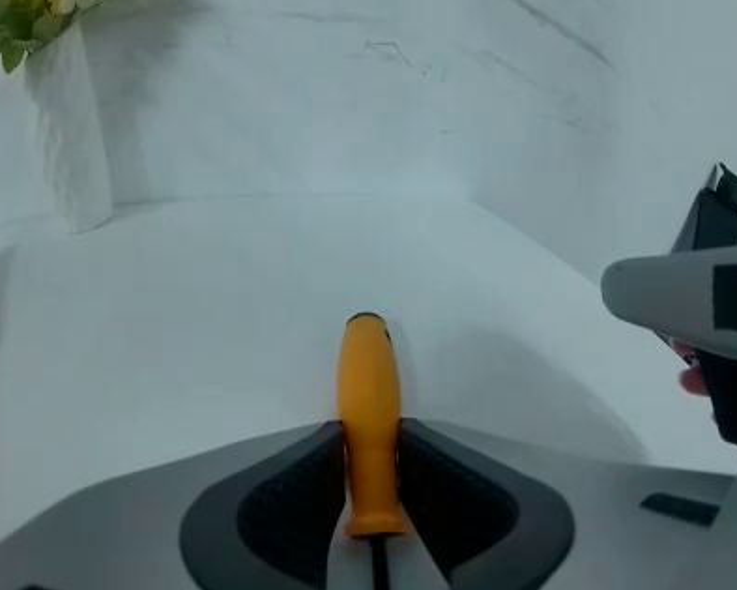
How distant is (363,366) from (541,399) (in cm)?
11.1

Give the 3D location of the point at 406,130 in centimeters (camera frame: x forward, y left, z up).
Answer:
(32.3, -4.8, 20.8)

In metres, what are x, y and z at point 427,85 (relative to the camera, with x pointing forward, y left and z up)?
(0.293, -0.072, 0.257)

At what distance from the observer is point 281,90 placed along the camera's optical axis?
0.254 m

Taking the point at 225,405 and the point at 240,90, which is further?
the point at 240,90

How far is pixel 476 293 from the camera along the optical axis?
0.215 metres

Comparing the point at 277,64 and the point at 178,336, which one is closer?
the point at 178,336

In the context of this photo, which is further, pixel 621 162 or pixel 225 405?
pixel 621 162

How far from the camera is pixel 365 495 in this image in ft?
0.296

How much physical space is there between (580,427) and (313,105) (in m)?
0.368

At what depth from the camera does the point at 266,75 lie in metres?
0.239

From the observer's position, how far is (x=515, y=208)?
0.461 metres

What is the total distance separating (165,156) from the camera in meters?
0.250

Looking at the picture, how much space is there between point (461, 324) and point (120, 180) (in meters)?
0.375

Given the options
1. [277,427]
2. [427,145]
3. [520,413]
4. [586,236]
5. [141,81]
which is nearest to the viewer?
[277,427]

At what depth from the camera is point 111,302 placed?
14.8 cm

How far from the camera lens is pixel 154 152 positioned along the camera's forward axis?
243 millimetres

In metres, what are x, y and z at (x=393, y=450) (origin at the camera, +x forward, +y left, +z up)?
(0.099, -0.009, -0.059)

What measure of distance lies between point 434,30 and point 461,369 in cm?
36.8

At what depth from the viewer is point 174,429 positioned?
0.336 feet

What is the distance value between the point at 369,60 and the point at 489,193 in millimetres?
273

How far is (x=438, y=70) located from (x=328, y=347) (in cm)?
34.9

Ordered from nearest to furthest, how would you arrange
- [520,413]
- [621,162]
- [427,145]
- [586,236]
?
[520,413] < [427,145] < [621,162] < [586,236]
